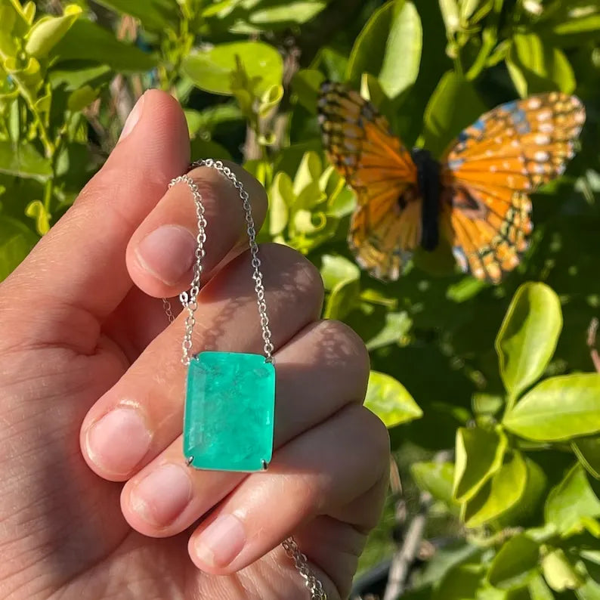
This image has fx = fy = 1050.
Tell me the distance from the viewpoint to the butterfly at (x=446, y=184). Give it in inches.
Looks like 13.7 in.
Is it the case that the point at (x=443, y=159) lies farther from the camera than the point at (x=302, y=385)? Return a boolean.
true
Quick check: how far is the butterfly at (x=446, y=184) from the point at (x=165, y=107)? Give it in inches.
About 4.9 in apart.
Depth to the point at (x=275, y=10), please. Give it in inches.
It's 12.0 in away.
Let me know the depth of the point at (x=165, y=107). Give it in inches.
Depth: 9.9 in.
